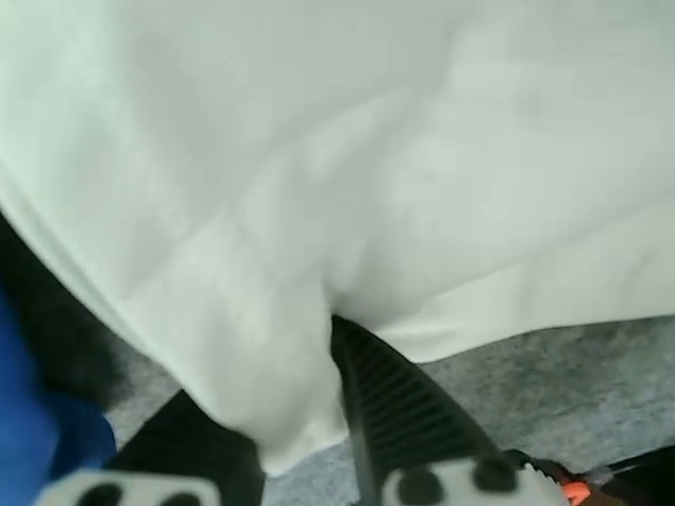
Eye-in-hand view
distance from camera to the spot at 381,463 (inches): 4.5
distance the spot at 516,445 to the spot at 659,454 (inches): 4.4
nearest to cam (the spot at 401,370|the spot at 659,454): spot at 401,370
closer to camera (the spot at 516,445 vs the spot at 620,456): spot at 516,445
